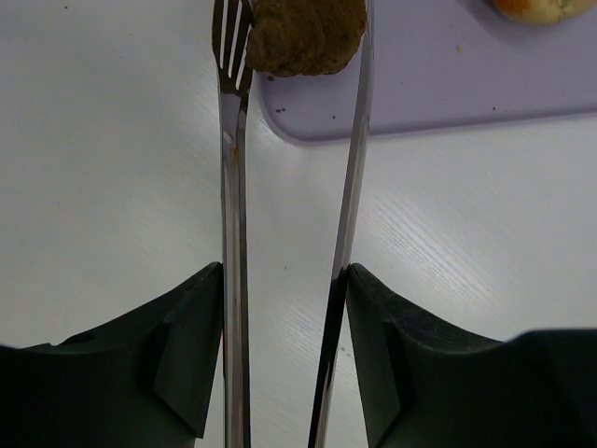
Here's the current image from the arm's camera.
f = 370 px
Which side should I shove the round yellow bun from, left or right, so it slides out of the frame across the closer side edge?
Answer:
left
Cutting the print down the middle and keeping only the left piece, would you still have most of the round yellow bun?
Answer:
no
